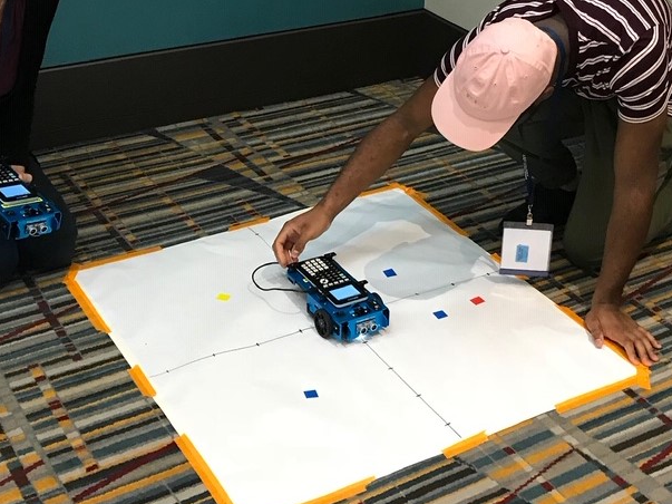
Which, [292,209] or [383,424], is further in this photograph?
[292,209]

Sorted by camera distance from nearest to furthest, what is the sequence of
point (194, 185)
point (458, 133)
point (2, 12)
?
point (458, 133) < point (2, 12) < point (194, 185)

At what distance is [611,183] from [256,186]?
93 cm

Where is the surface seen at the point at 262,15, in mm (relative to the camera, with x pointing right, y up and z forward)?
(-219, 706, 3332)

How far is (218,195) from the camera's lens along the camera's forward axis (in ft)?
9.70

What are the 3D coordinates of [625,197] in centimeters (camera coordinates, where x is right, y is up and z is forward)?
(58, 11, 229)

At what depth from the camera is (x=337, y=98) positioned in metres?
3.53

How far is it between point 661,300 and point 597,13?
0.75 m

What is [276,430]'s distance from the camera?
2145 millimetres

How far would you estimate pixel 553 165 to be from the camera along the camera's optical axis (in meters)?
2.78

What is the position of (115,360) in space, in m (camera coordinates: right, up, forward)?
(-0.45, -0.22, 2.33)

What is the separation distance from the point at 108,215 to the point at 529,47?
1277 mm

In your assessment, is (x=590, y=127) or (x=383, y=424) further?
(x=590, y=127)

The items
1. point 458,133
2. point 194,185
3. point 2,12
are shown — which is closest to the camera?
point 458,133

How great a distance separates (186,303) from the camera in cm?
250

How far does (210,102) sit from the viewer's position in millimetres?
3358

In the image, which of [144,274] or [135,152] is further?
[135,152]

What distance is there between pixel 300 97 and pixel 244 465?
5.52 ft

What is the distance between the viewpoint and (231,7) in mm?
3260

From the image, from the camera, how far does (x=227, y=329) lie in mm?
2408

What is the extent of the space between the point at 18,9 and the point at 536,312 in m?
1.34

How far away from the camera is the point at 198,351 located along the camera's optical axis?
234 cm

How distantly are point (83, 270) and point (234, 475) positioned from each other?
78cm
